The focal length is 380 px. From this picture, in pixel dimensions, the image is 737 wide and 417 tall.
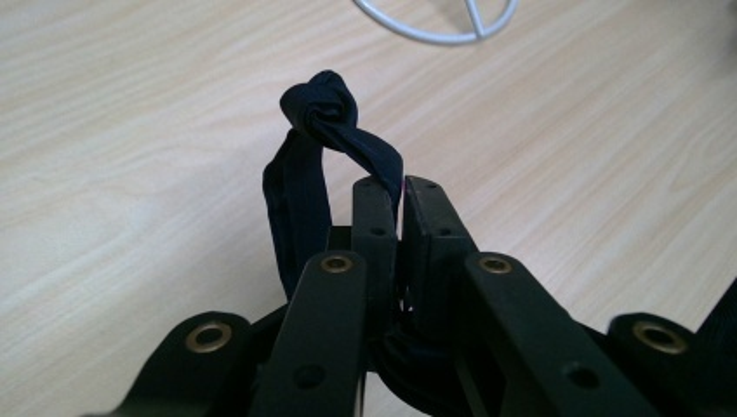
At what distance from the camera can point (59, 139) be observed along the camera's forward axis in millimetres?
183

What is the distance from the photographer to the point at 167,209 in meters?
0.184

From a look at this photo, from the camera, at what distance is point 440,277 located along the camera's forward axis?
0.086m

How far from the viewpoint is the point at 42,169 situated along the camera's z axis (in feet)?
0.583

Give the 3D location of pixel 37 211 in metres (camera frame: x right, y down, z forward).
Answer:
(-0.152, 0.001, 0.172)

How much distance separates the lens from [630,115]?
26.8 cm

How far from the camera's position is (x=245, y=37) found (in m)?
0.222

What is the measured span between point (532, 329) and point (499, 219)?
0.169m

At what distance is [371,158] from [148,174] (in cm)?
13.0

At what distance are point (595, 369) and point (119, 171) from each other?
207 millimetres

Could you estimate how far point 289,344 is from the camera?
0.057 m

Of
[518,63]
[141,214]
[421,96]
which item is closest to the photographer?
[141,214]

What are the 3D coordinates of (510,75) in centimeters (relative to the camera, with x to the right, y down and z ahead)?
(9.6, -9.0, 25.5)

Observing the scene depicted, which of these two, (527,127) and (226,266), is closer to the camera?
(226,266)

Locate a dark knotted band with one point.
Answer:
(325, 112)

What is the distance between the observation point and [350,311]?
6.5 cm

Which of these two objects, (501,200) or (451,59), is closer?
(501,200)

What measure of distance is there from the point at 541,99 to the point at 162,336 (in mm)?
261
